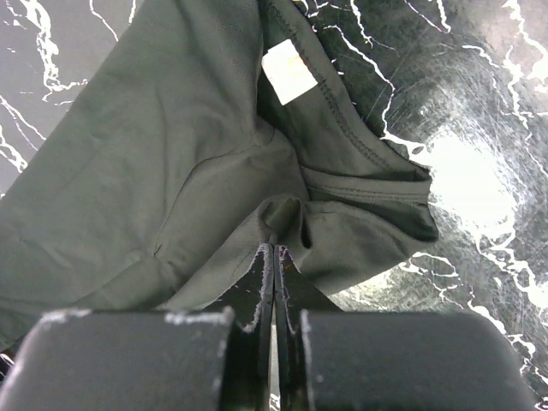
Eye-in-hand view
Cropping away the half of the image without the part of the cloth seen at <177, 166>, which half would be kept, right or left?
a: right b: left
b: left
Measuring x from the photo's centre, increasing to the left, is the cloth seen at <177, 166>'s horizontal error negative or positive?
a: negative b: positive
b: positive
